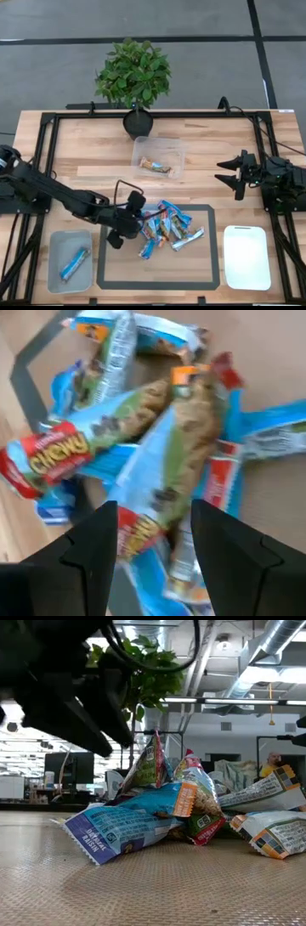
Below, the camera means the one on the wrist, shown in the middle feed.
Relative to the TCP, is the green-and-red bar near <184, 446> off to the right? Yes
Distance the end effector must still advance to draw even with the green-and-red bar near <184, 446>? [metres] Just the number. 0.025
